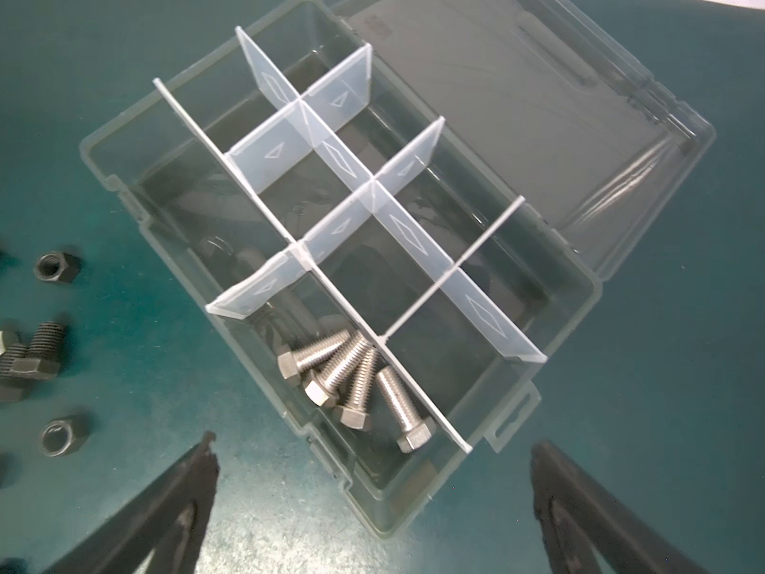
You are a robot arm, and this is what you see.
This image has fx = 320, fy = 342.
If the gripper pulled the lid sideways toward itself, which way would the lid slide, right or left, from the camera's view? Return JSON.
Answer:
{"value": "left"}
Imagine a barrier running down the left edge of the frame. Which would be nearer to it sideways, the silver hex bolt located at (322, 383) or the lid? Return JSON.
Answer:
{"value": "the silver hex bolt"}
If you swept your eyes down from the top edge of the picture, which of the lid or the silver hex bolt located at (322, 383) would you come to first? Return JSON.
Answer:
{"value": "the lid"}
